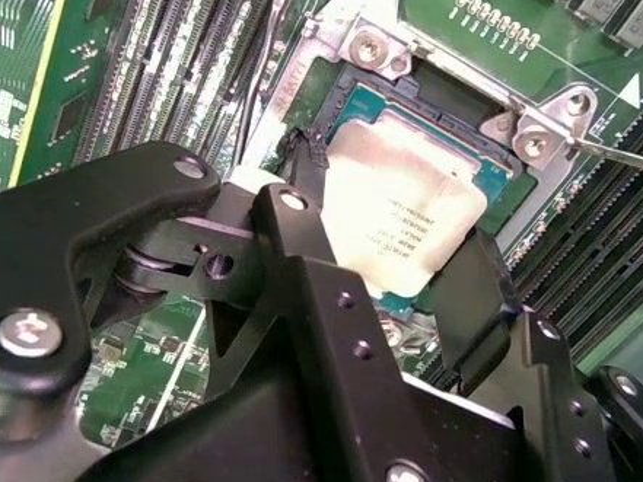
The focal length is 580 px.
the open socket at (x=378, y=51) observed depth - 0.134 m.
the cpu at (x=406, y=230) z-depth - 0.152 m.
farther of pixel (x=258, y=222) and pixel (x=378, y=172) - Pixel (x=378, y=172).
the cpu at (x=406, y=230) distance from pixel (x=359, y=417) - 0.089 m.
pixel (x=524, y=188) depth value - 0.151 m.
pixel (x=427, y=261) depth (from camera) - 0.157 m.
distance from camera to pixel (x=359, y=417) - 0.068 m.
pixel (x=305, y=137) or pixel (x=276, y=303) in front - Pixel (x=276, y=303).
